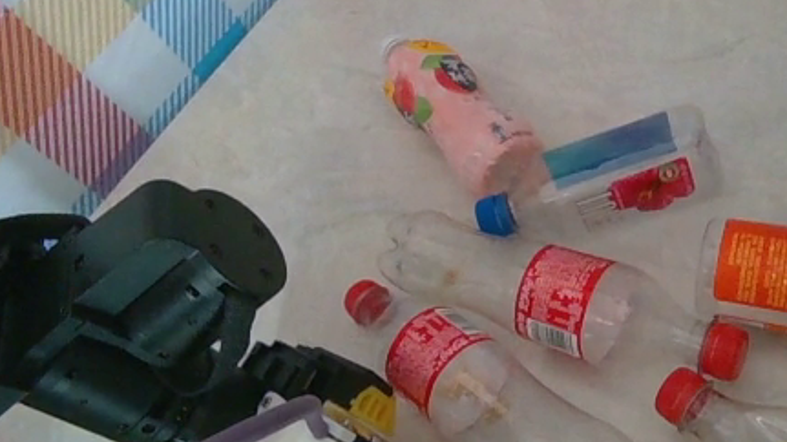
Q1. To shove the red cap at (727, 342) toward the middle of the image, which side of it do you press on, left or right?
A1. right

Q2. The bottle at (784, 278) sits toward which compass direction, east or west, if this photo was taken with the camera level and looking north?
A2. east

Q3. If the bottle at (784, 278) and the red cap at (727, 342) were each packed in a box cut exactly to size, which box would the red cap at (727, 342) go into, the smaller box or the bigger box?
A3. the smaller box

Q4. Nudging the bottle at (784, 278) so it sits nearer the image's vertical centre line means moving it which way, right or left?
A4. left

